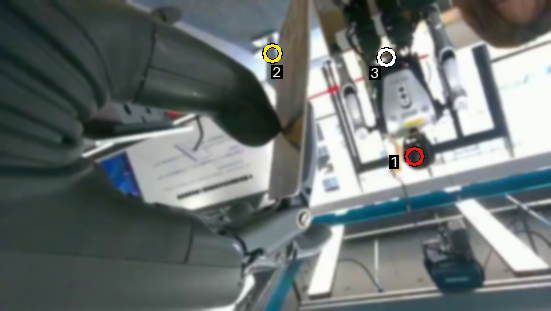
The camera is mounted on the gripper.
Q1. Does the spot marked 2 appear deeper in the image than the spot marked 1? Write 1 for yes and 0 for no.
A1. 1

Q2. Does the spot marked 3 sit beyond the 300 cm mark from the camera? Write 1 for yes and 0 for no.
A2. 0

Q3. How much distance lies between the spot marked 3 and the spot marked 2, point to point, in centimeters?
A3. 197 cm

